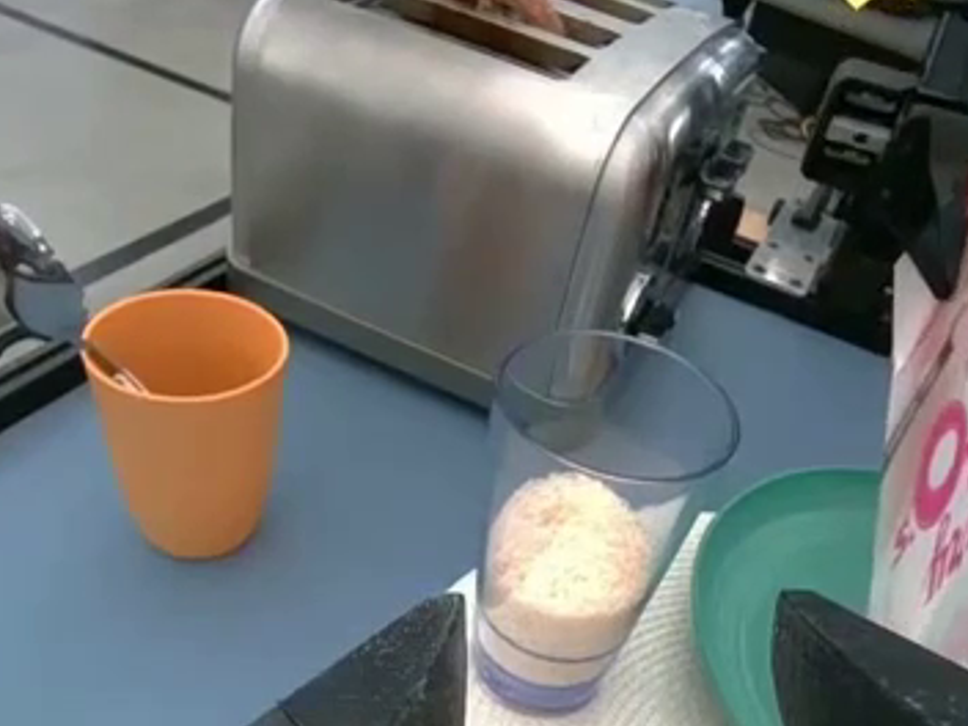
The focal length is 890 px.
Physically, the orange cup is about 0.12 m in length.
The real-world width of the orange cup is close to 0.07 m.
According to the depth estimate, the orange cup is 0.34 m from the camera.
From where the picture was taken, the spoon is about 0.31 m away.
